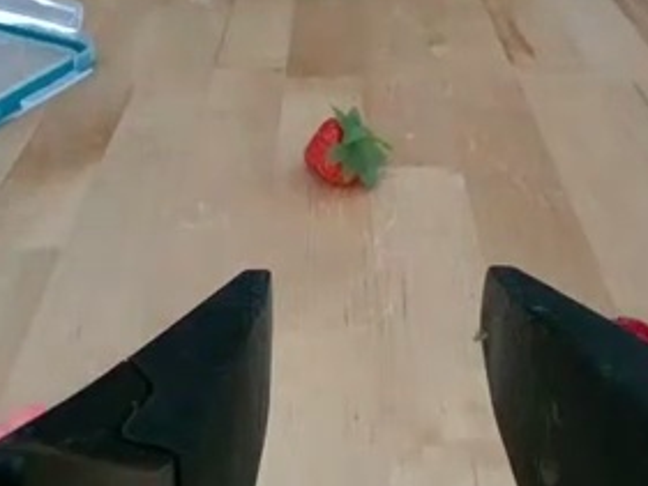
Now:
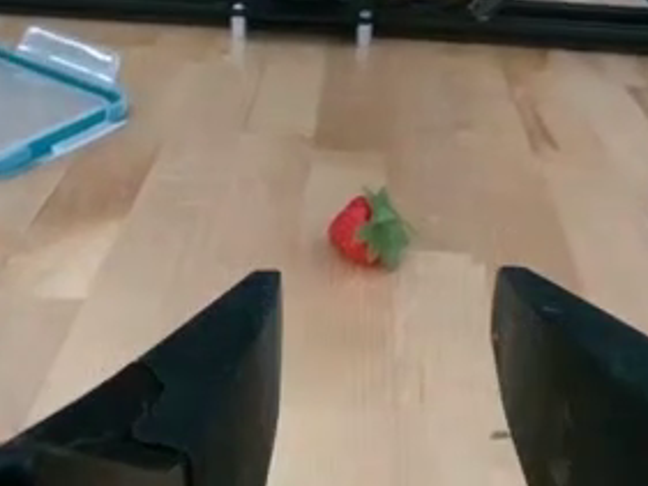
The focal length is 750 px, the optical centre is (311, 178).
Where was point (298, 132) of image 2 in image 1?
[269, 64]
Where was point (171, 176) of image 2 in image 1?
[144, 119]
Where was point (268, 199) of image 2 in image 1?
[242, 132]
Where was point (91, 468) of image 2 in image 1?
on the gripper
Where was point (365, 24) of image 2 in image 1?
out of view
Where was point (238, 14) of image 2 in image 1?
out of view
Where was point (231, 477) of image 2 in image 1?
on the gripper
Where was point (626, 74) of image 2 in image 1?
out of view
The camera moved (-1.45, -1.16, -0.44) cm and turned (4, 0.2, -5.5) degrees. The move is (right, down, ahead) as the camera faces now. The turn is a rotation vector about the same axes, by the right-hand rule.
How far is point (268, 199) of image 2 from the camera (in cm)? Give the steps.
Match in image 1: (242, 132)
Lens distortion: small
Corrected for the turn = (242, 132) rotated by (-4, -0.2, 5.5) degrees = (242, 178)
Parallax in x = 242 − 268 = -26 px
Pixels from centre = 242 − 311 = -69 px
Depth = (focal length × move right − pixels from centre × move ahead) ÷ parallax = (750 × (-1.45) − (-69) × (-0.44)) ÷ (-26) = (-1087.5 − 30.36) ÷ (-26) = -1117.86 ÷ (-26) = 43.0 cm
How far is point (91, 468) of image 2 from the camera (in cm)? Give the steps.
Match in image 1: it moves with the camera, so can't triangulate
Estimated depth ≈ 4.0 cm
